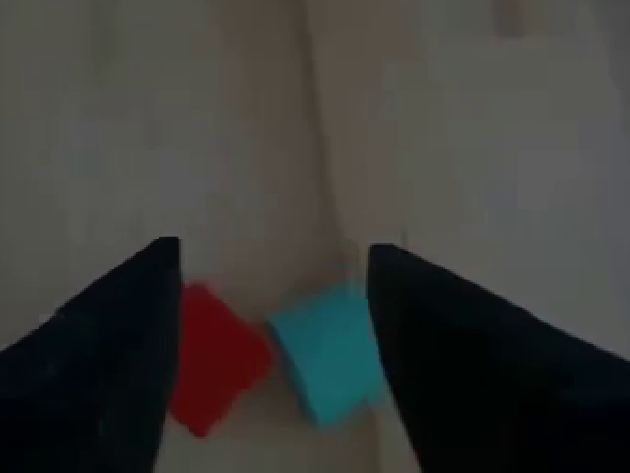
how far to strafe and how far to raise or lower to aim at the red block at (225, 354)
=> Left by 1.1 cm, down by 4.8 cm.
Looking down the gripper's axis, how far ahead of the tips is the red block at (225, 354)?
=> 3.7 cm.
Which way is the light blue block at (324, 335) from the fingertips, left or right, and how far?
=> Right by 1.8 cm.
how far ahead of the gripper tips is the light blue block at (324, 335) along its axis
=> 5.4 cm.
